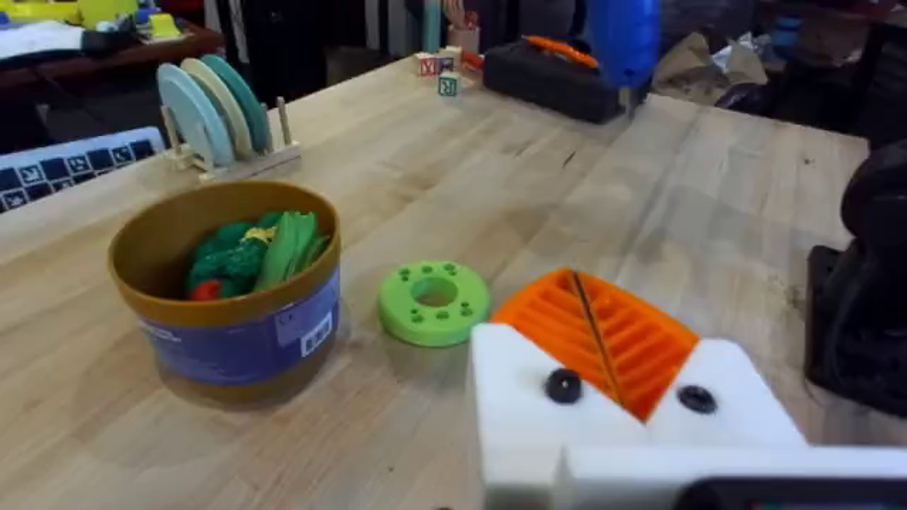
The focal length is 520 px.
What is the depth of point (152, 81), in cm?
140.0
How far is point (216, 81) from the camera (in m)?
0.531
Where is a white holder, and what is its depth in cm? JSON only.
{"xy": [187, 157], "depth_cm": 59.7}
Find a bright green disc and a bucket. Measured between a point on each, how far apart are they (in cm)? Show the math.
Bright green disc: at (432, 298), depth ≈ 42.7 cm
Bucket: at (241, 346), depth ≈ 29.8 cm
Offset across the image ≈ 10.8 cm
Depth offset = 42.7 - 29.8 = 12.9 cm
Straight-line distance = √(offset across the image² + depth offset²) = √(10.8² + 12.9²) = 16.8 cm
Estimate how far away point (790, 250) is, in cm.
52.9
